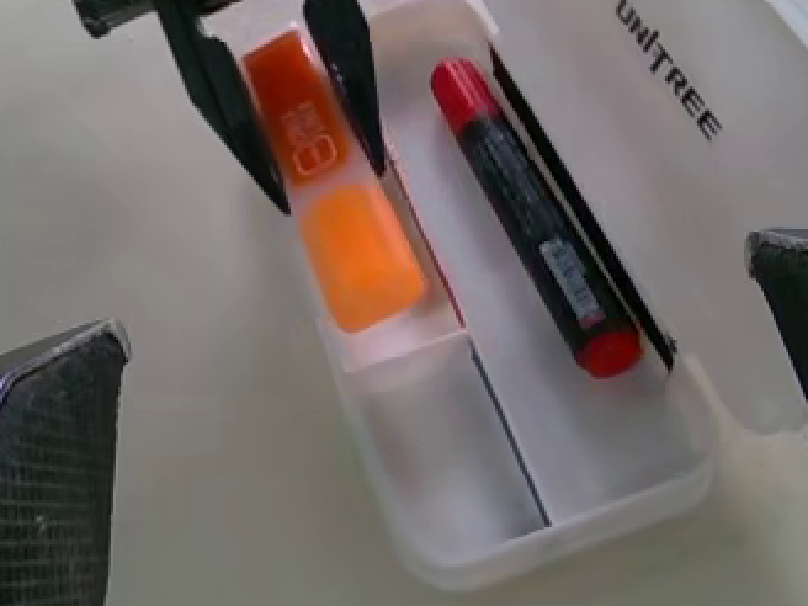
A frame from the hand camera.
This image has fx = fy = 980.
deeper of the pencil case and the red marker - The red marker
